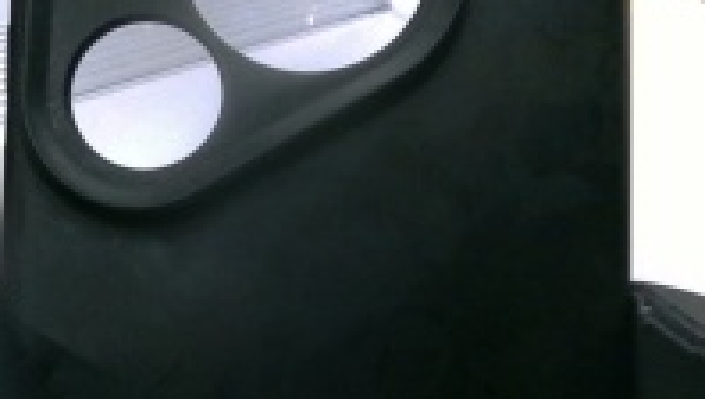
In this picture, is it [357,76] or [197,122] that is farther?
[197,122]

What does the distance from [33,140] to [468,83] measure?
47 millimetres

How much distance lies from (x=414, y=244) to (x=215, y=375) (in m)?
0.025

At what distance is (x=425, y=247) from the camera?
0.274 feet

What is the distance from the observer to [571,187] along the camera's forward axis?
0.283 ft

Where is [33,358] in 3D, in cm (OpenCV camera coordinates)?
(-3.5, 1.7, 8.0)

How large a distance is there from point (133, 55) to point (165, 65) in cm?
1.7

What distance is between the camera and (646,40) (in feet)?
1.317

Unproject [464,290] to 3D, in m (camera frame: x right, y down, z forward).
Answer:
(0.012, 0.010, 0.084)

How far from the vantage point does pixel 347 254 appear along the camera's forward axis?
83 mm

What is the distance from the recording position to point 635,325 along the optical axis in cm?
8.7

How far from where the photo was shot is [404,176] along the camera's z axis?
84 millimetres

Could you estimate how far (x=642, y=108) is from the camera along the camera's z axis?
0.348 meters

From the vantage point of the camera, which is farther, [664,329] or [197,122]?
[197,122]

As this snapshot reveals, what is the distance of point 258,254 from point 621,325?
0.039m

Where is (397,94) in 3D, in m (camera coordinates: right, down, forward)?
(0.004, -0.011, 0.084)

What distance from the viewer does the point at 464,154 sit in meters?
0.084

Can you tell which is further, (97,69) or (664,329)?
(97,69)

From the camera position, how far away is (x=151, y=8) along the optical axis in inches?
3.48

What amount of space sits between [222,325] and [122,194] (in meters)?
0.018
